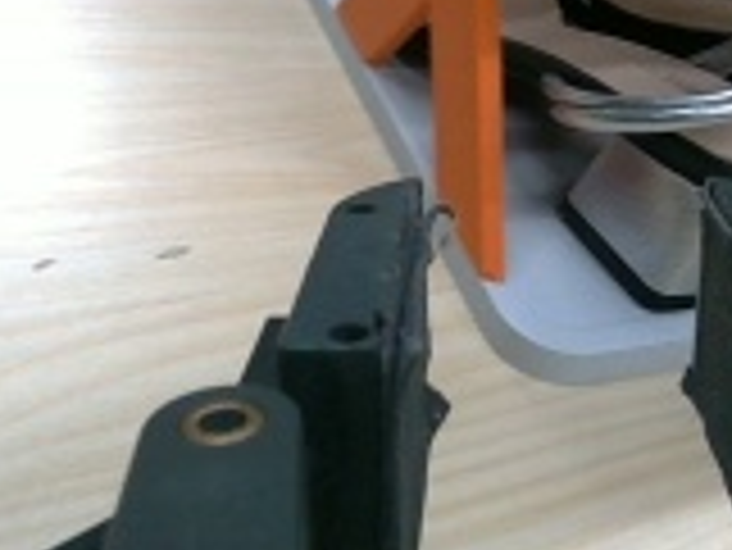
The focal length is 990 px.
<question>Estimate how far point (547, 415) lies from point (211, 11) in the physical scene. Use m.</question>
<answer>Somewhere around 0.206 meters.</answer>
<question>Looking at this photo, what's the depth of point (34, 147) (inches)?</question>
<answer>Somewhere near 11.7 inches.</answer>
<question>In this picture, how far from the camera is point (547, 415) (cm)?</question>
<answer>The depth is 25.8 centimeters.</answer>
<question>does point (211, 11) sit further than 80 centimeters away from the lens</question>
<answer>no</answer>
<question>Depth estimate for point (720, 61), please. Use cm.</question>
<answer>29.9 centimeters from the camera.</answer>
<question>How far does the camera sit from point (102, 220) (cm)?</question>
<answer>About 28.1 centimeters.</answer>
